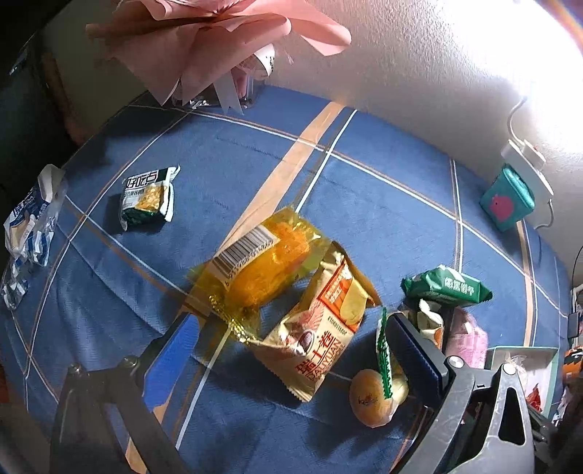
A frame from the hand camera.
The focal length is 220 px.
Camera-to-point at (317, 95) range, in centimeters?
33.0 centimetres
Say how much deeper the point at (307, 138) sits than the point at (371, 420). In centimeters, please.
14.9 centimetres
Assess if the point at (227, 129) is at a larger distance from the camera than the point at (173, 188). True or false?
true
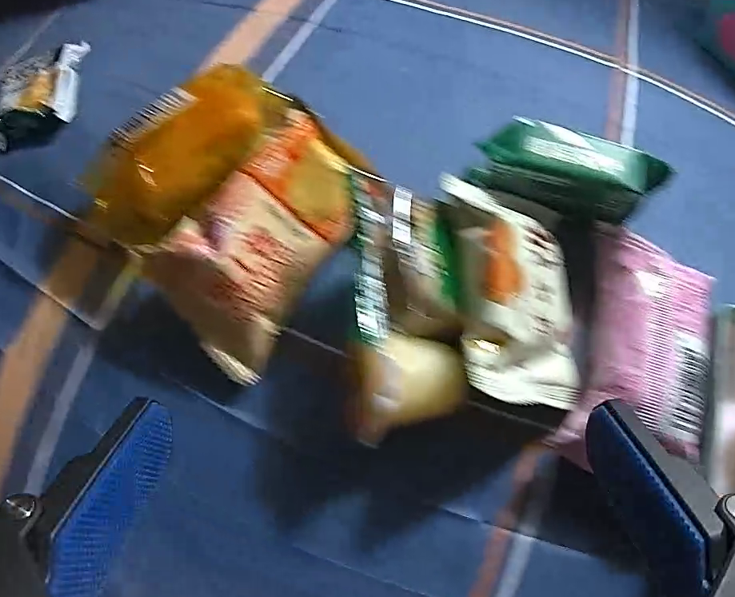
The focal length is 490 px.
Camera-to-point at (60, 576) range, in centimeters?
5.7 centimetres
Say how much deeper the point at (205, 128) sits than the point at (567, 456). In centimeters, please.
3.3 centimetres
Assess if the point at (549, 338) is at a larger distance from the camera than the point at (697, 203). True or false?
false
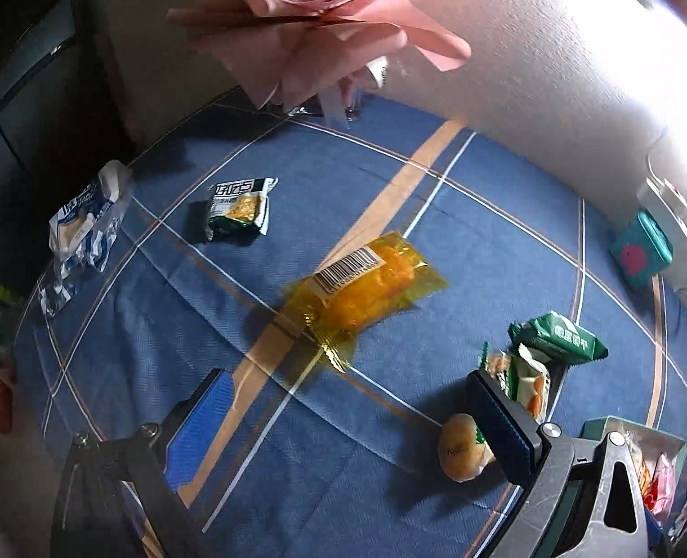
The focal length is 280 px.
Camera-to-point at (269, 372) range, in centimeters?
19.0 centimetres
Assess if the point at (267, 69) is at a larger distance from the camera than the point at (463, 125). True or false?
false
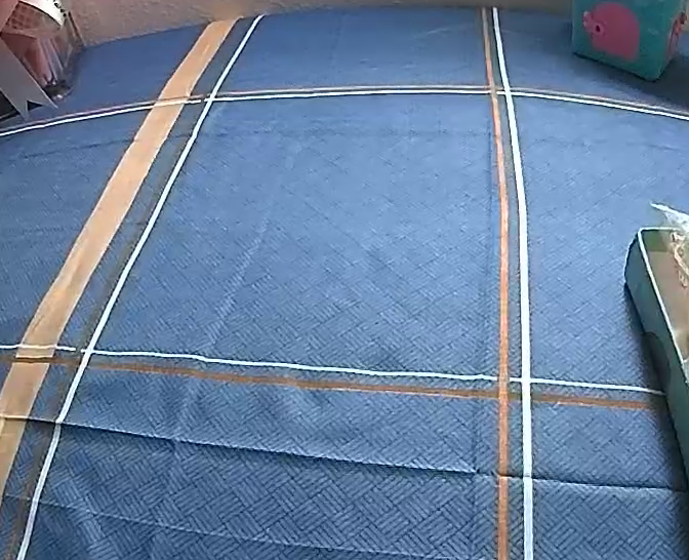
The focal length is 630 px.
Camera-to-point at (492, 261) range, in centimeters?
29.9 centimetres
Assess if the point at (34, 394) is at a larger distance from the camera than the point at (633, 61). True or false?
false
